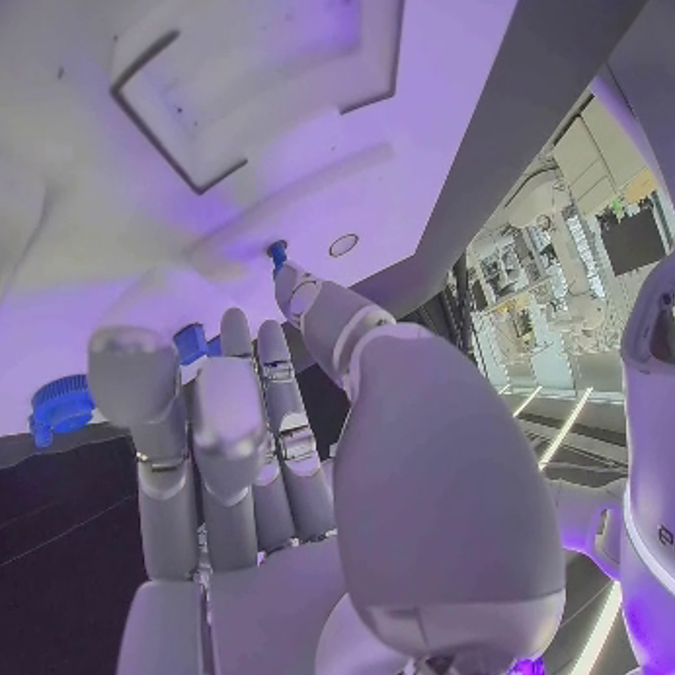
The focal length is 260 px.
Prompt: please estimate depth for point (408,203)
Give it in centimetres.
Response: It's 18.2 centimetres away.

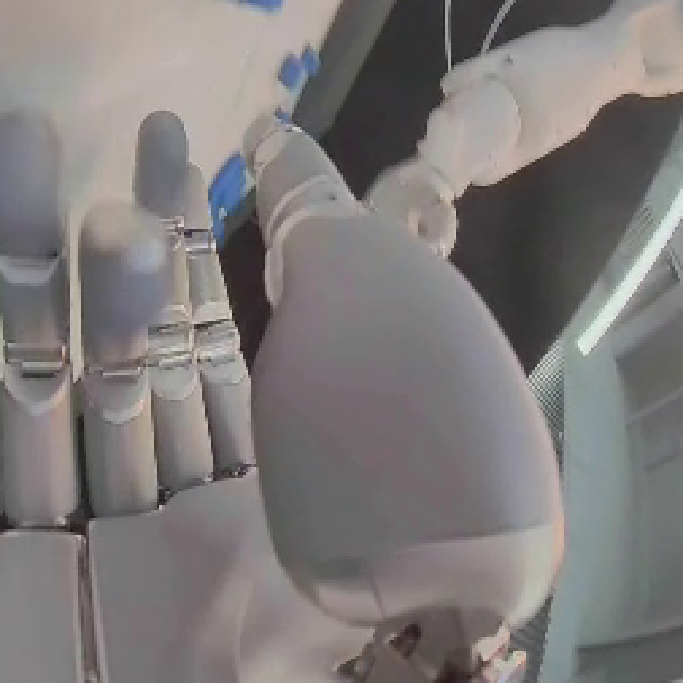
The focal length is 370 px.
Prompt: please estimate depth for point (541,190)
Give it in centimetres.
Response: It's 86.3 centimetres away.

